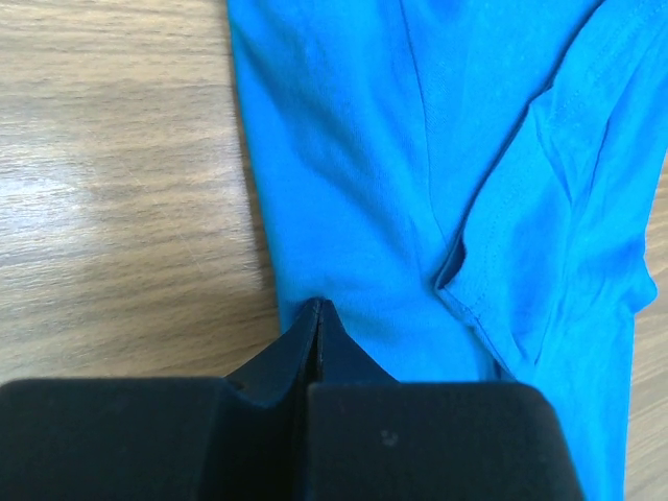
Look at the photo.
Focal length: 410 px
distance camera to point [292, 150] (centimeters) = 13.2
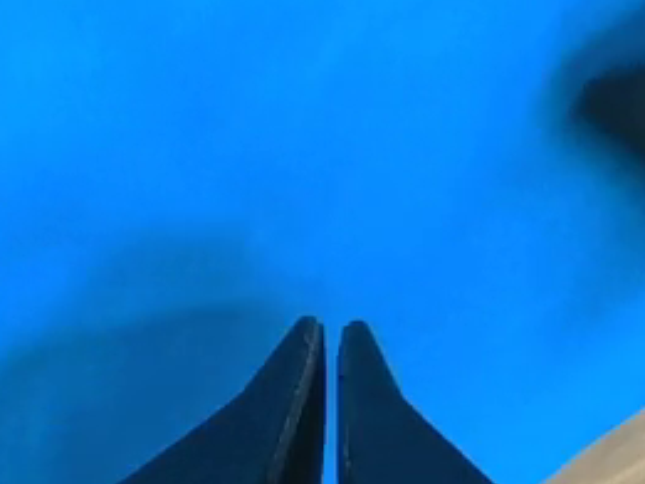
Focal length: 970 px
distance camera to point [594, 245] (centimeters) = 21.7
